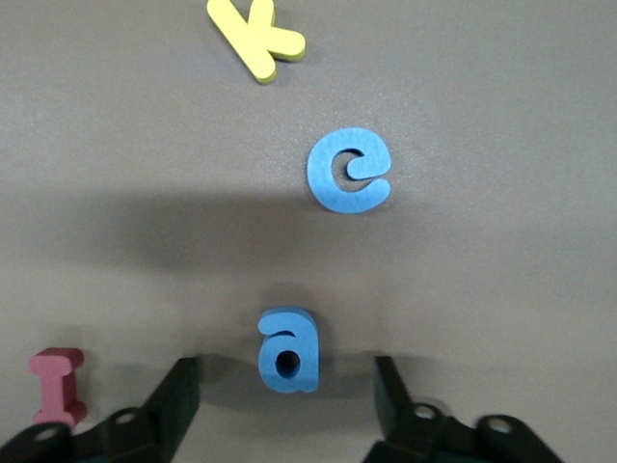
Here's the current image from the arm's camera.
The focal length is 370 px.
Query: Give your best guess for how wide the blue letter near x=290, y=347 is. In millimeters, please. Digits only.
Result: 22
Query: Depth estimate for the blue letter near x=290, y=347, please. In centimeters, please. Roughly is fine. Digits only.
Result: 14
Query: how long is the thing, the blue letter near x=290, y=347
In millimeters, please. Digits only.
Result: 34
